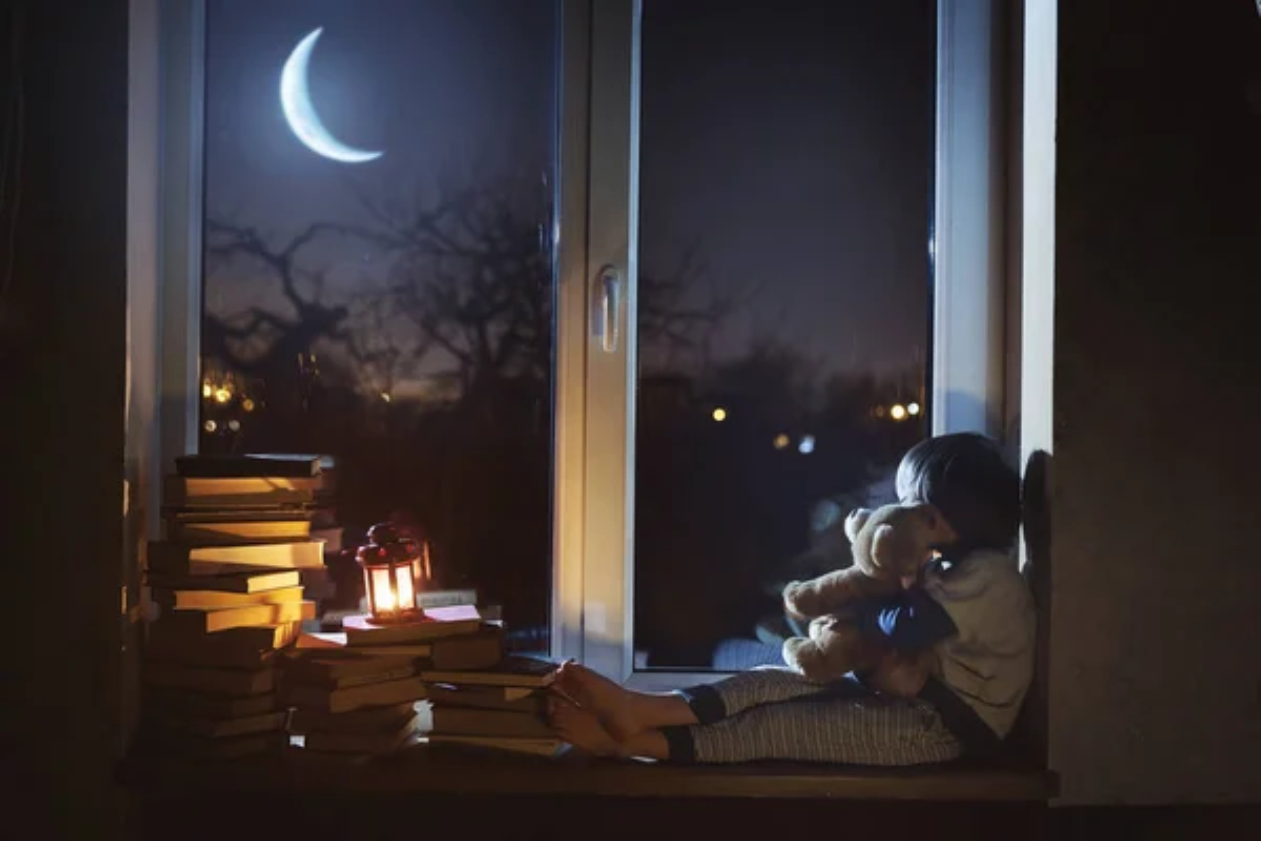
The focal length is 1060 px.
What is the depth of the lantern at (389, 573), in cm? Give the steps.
Endpoints: (386, 522), (388, 623)
Physical size ≈ 18.1 cm
Size in the image = √((388 − 386)² + (623 − 522)²) = 101 px
Distance from the camera = focal length × physical size / size in the image = 1060 × 18.1 / 101 = 190.0 cm
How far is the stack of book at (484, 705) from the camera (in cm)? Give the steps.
Endpoints: (427, 740), (560, 741)
Physical size ≈ 23.2 cm
Size in the image = √((560 − 427)² + (741 − 740)²) = 133 px
Distance from the camera = focal length × physical size / size in the image = 1060 × 23.2 / 133 = 184.9 cm
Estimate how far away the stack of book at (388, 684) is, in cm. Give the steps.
Endpoints: (281, 675), (504, 655)
Physical size ≈ 39.0 cm
Size in the image = √((504 − 281)² + (675 − 655)²) = 224 px
Distance from the camera = focal length × physical size / size in the image = 1060 × 39.0 / 224 = 184.6 cm
